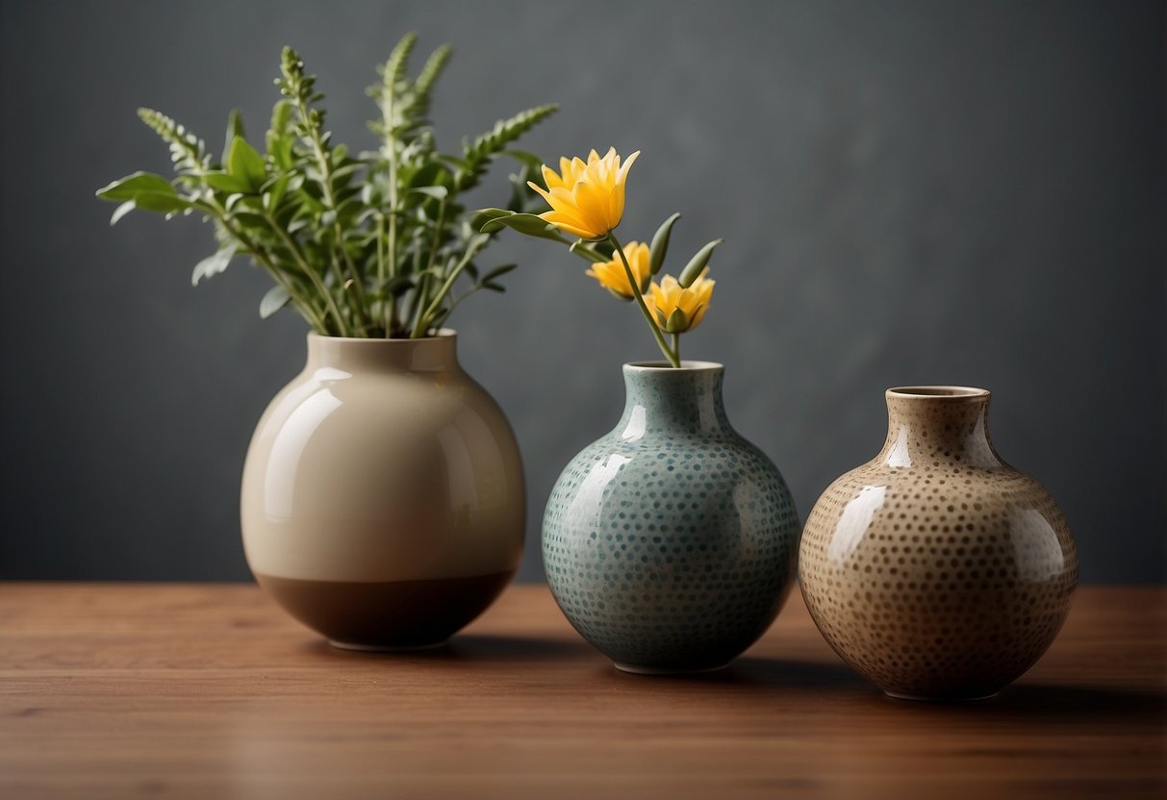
Input: Say how far the cream ceramic vase @ (384, 494) is from the teal dotted vase @ (672, 530). Tell me briefly.
Output: Straight line: 0.19 m.
Input: Can the hand, opened 0.1 m, get around the cream ceramic vase @ (384, 494)?
Output: No
Input: Distance of the teal dotted vase @ (672, 530) from the lens? Tell me briefly.
Output: Depth: 1.20 m.
Input: What's the z-distance of the cream ceramic vase @ (384, 494) from the camera? Tell me briefly.
Output: Around 1.27 m.
Input: I'm about to grab the teal dotted vase @ (672, 530). How wide is it? Tell me briefly.
Output: About 0.15 m, judging by the image.
